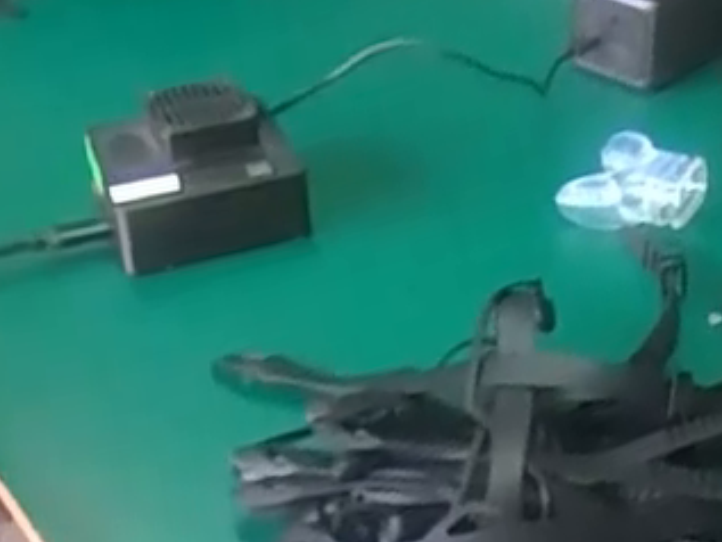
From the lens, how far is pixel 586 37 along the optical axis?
657mm

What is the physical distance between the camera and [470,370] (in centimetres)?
44.8

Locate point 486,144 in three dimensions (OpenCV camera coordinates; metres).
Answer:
(0.054, -0.055, 0.591)

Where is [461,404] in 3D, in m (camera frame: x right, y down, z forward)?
(0.032, 0.043, 0.440)

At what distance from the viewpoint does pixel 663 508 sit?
0.396 m

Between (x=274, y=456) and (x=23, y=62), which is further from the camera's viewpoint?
(x=23, y=62)

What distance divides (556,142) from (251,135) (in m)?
0.138

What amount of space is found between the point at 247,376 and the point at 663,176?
19.3 centimetres

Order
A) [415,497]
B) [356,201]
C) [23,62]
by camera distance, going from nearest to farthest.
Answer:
[415,497]
[356,201]
[23,62]

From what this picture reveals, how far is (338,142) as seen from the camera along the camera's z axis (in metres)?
0.604

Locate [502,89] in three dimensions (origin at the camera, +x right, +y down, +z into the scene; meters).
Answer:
(0.060, -0.077, 0.580)

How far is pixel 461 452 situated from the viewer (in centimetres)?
42.1

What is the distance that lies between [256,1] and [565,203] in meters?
0.277

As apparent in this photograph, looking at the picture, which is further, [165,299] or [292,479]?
[165,299]

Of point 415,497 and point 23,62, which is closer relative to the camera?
point 415,497

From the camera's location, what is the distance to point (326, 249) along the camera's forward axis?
56.8 cm

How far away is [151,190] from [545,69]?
214mm

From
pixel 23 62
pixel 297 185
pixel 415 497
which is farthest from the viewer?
pixel 23 62

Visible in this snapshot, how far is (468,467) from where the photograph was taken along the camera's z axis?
16.42 inches

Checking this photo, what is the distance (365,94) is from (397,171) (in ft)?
0.129

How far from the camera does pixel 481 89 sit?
57.6 cm

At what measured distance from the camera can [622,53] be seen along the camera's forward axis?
654 mm

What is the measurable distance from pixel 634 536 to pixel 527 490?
35mm
